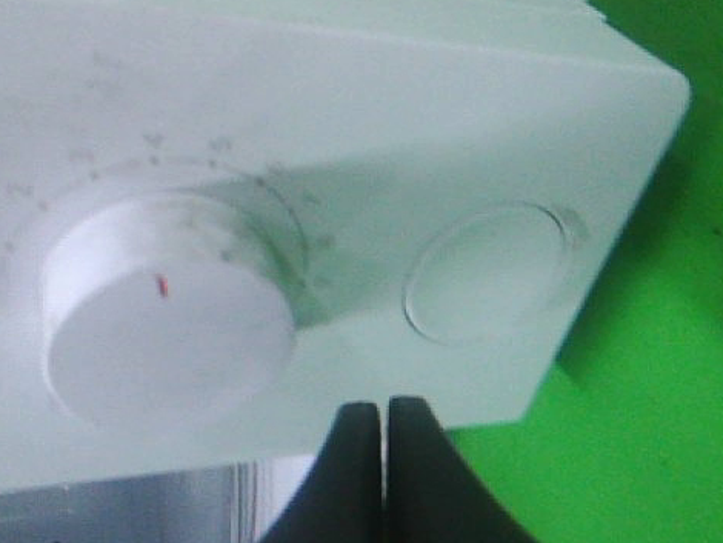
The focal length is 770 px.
Determine whether the spot at pixel 114,371 or the spot at pixel 716,374 is closer to the camera. Answer: The spot at pixel 114,371.
What distance is there between the spot at pixel 236,60 and the spot at pixel 666,482, in millimeters? A rough figure will do. Answer: 126 millimeters.
How far does the spot at pixel 245,86 lie from the point of view of this shot, in millimeters? A rough figure will do. Answer: 108 millimeters.
Hey, which is nearer the camera, the spot at pixel 666,482 or the spot at pixel 360,313? Answer: The spot at pixel 360,313.
Distance of the spot at pixel 377,91 from the lens, in millimeters? A rough figure will do. Answer: 115 millimeters.
